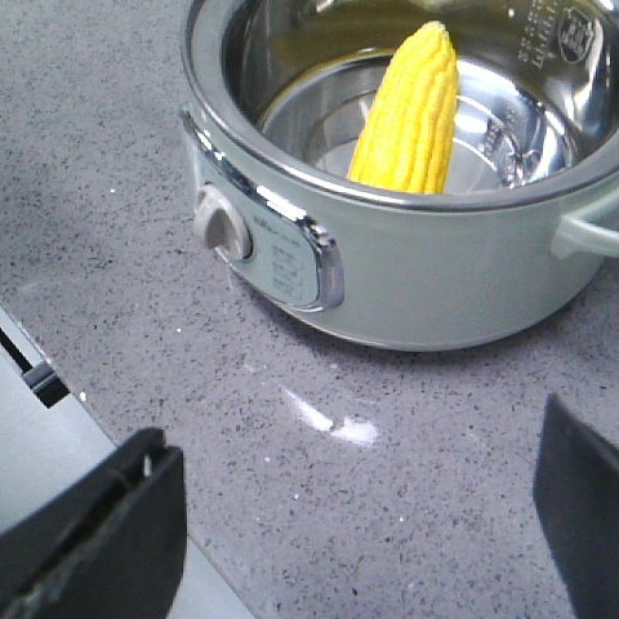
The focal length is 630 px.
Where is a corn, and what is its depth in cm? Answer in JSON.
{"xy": [406, 138], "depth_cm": 32.1}
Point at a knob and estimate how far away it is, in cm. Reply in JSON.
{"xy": [221, 226], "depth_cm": 30.1}
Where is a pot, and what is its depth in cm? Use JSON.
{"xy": [570, 83], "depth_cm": 36.3}
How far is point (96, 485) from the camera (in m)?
0.091
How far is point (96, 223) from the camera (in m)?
0.409
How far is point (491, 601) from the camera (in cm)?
29.0
